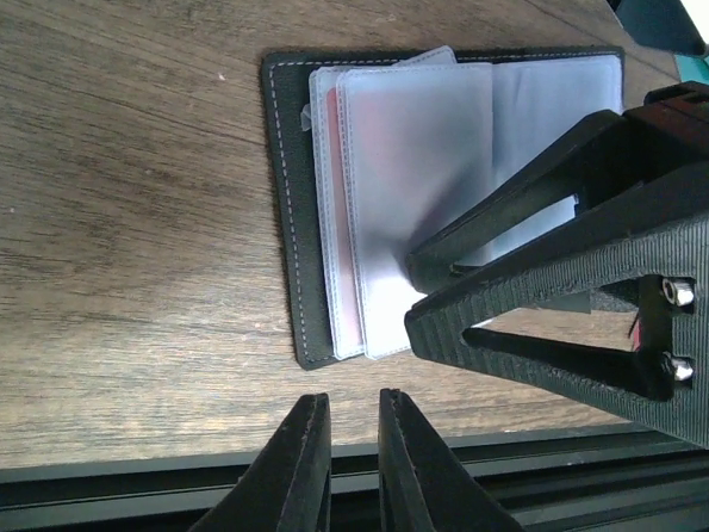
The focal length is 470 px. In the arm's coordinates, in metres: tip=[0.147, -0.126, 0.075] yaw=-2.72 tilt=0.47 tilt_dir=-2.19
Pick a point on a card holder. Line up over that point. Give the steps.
Card holder: pixel (283, 198)
Where the gripper would land: (271, 315)
Error right in the image: about 0.005 m
Error up in the image: about 0.040 m
Image right, in the arm's axes = (cos(yaw), sin(yaw)) = (cos(-2.72), sin(-2.72)) = (-0.912, -0.409)
Image up, in the arm's axes = (-sin(yaw), cos(yaw)) = (0.409, -0.912)
Move = error right * image right + error up * image up = 0.005 * (-0.912, -0.409) + 0.040 * (0.409, -0.912) = (0.012, -0.039) m
Goal = tip + move = (0.147, -0.126) + (0.012, -0.039) = (0.159, -0.165) m
Length of the move = sqrt(0.012^2 + (-0.039)^2) = 0.041 m
Lined up to begin with (within 0.02 m)? 0.041 >= 0.02, so no
